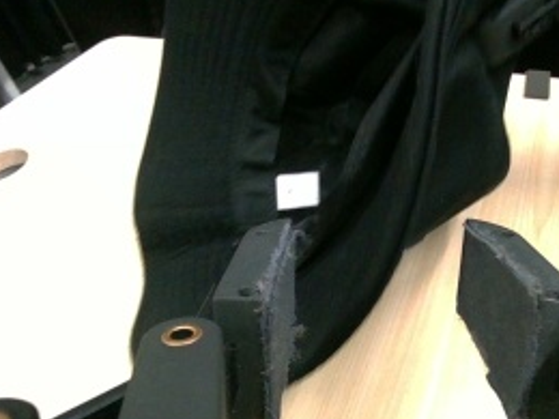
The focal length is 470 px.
1. Does the point at (87,33) sit beyond the 40 inches mark from the camera? Return JSON.
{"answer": true}
2. Does the point at (330,374) sit beyond the 5.5 inches mark from the camera? Return JSON.
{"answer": true}
3. Does the point at (278,258) sit beyond the 4.8 inches mark from the camera? Return JSON.
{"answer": false}
